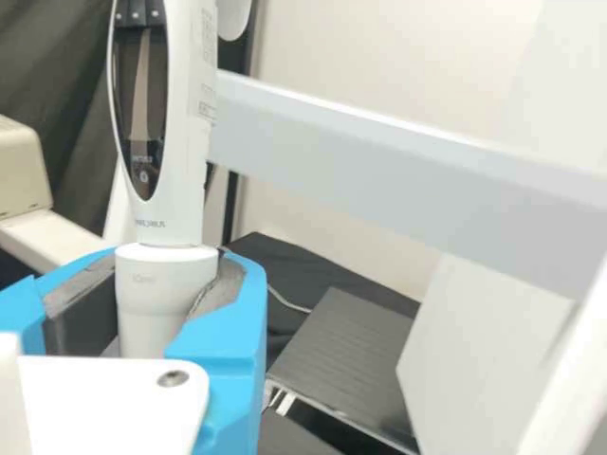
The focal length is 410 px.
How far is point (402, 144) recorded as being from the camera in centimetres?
19.3

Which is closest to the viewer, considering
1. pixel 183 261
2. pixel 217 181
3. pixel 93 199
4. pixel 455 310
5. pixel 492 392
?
pixel 183 261

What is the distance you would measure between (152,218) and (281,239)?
1.169 m

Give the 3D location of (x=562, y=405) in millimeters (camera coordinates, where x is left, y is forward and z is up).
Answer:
(-103, 169, -72)

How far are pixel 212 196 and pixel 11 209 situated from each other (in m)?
1.046

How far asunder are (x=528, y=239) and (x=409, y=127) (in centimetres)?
7.1

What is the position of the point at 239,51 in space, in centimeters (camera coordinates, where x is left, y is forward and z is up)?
(16.4, 100.2, 42.4)

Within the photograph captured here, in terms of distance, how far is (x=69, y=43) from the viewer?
0.878m

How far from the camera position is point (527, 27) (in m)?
0.789

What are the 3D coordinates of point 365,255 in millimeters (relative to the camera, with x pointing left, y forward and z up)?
(-160, 1134, -79)

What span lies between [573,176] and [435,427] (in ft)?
1.064

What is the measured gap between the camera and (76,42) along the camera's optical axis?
0.885 m

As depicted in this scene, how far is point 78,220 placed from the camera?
1.084 meters

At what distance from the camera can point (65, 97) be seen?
0.925 meters

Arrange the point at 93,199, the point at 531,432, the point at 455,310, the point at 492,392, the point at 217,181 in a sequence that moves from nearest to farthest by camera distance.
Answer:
the point at 531,432 → the point at 492,392 → the point at 455,310 → the point at 93,199 → the point at 217,181

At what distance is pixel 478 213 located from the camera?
7.16 inches

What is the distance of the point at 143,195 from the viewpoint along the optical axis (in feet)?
0.347

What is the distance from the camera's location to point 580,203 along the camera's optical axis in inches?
6.44

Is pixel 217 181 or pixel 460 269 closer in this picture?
pixel 460 269

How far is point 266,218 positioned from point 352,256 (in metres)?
0.304

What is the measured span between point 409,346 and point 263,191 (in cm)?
83.1

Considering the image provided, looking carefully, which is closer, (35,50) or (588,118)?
(588,118)

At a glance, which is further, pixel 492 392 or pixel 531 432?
pixel 492 392
